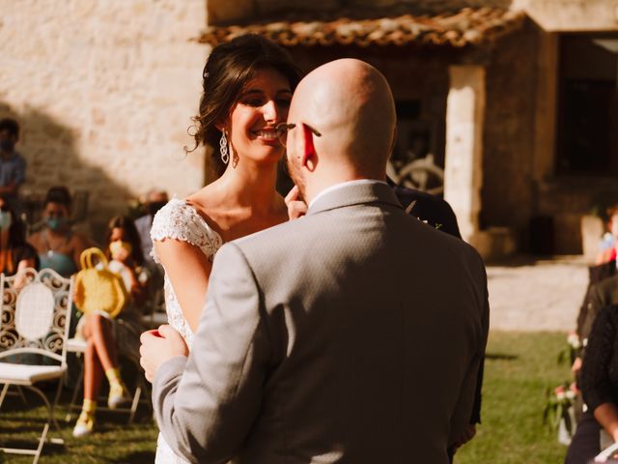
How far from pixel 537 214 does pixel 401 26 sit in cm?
372

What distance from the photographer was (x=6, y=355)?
6.84m

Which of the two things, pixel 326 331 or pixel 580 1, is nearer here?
pixel 326 331

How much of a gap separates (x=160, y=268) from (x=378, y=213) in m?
7.12

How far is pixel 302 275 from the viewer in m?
1.90

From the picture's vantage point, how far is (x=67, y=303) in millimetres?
7309

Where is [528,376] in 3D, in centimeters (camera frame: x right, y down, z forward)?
(164, 107, 848)

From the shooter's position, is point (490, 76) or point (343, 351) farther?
point (490, 76)

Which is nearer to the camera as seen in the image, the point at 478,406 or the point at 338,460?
the point at 338,460

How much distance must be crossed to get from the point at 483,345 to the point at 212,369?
58 cm

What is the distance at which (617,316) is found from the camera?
184 inches

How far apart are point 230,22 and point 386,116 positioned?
14.4 metres

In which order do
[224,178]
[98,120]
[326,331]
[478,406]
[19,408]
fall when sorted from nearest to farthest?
1. [326,331]
2. [224,178]
3. [478,406]
4. [19,408]
5. [98,120]

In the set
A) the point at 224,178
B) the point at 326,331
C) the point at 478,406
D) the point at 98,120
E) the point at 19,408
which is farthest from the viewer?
the point at 98,120

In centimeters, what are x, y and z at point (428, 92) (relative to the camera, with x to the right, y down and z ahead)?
(183, -215, 1753)

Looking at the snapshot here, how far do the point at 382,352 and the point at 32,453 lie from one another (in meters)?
4.62

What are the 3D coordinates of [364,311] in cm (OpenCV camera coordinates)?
(9, 13, 192)

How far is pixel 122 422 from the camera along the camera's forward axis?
23.3ft

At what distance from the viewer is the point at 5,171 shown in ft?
42.3

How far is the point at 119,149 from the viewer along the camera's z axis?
15031 millimetres

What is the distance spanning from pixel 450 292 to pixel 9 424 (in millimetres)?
5399

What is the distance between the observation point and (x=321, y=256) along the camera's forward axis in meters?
1.91

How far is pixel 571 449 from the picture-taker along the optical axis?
470cm
